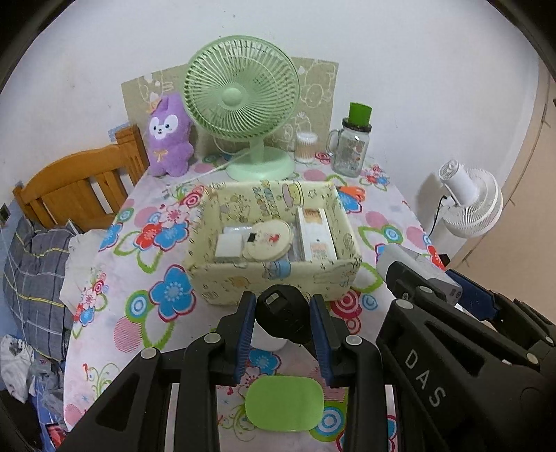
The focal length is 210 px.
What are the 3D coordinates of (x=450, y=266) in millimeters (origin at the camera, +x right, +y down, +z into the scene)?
(1143, 159, 1096)

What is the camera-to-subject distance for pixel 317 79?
42.8cm

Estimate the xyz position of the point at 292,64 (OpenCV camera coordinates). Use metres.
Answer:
(0.018, -0.284, 0.252)

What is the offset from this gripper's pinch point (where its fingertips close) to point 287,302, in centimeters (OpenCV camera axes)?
(0.4, -0.1, -1.4)

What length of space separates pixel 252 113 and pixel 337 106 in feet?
1.033

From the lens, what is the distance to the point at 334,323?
86 mm

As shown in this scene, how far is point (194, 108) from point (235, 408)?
0.468m

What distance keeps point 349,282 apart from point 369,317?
7.8cm

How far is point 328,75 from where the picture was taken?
41.9cm

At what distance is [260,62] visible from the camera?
236 mm

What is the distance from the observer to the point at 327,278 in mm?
233

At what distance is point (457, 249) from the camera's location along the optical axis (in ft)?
3.570

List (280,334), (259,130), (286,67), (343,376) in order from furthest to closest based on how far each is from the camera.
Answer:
1. (259,130)
2. (286,67)
3. (280,334)
4. (343,376)

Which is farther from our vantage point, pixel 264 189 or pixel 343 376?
pixel 264 189

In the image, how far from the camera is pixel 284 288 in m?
0.123

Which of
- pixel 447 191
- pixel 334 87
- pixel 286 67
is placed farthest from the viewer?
pixel 447 191

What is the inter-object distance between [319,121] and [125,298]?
0.617 m

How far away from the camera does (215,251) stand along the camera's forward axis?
305 mm

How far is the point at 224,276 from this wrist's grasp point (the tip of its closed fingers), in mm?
98

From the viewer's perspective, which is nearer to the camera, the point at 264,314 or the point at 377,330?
the point at 264,314

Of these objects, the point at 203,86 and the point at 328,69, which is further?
the point at 328,69

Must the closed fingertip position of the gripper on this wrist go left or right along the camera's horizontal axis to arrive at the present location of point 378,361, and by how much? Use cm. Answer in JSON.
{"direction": "right", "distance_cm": 3.5}

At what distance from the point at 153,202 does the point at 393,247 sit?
1.578 ft

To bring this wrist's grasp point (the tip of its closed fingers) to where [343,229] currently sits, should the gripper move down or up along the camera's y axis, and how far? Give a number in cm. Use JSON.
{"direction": "up", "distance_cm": 5.1}

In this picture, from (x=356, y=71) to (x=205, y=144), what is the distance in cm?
47.4

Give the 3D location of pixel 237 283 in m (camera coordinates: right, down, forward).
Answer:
(-0.046, 0.043, 0.223)

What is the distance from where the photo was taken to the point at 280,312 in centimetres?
11.3
